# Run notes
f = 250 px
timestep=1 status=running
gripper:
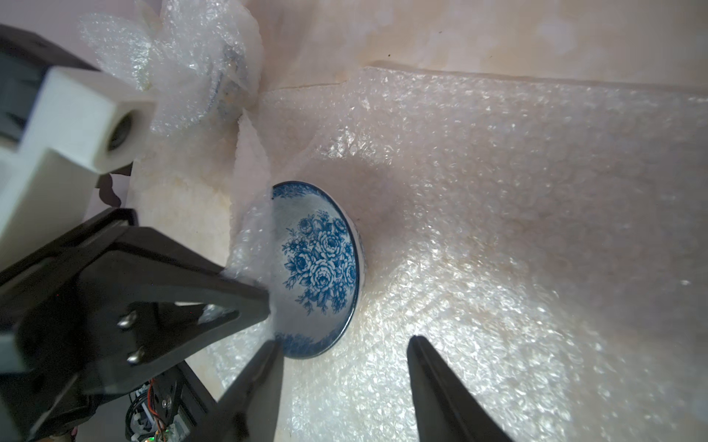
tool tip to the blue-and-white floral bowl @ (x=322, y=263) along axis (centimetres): 9.7
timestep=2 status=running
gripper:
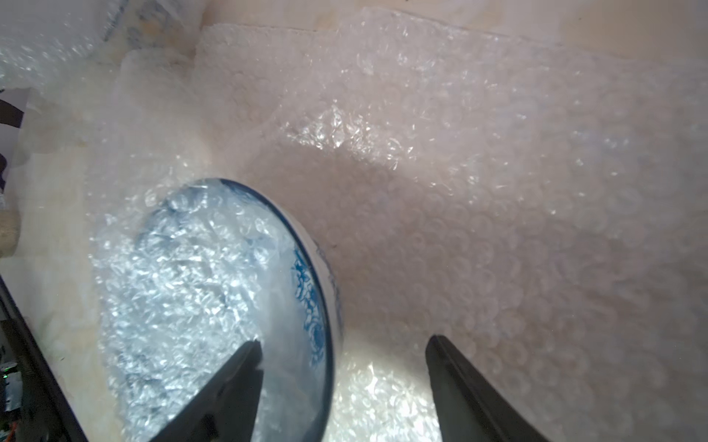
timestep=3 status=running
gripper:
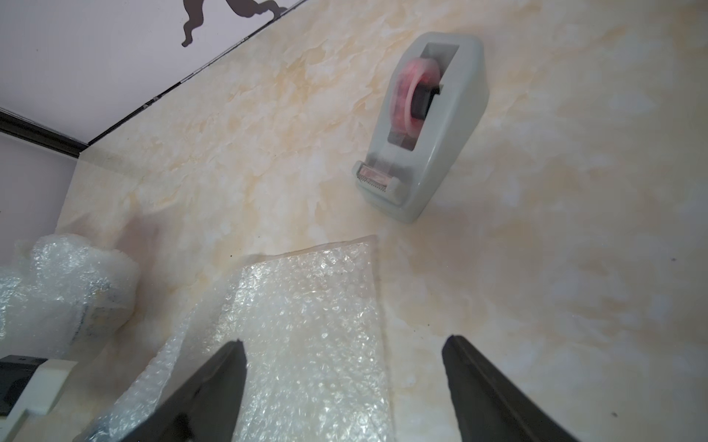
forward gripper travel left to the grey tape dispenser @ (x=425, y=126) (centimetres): 11.3
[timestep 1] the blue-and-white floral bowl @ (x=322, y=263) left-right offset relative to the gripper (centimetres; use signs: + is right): -2.1
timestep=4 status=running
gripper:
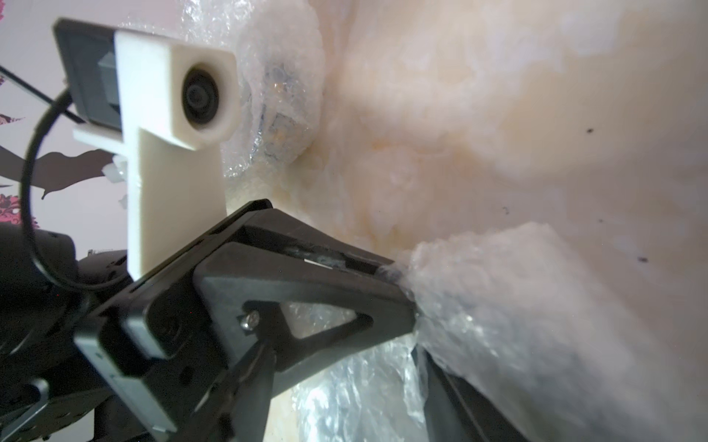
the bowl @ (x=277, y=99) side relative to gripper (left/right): left
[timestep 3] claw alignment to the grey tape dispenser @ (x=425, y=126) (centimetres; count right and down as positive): (5.2, -6.3)
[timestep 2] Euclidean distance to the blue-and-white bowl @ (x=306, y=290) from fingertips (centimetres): 3.1
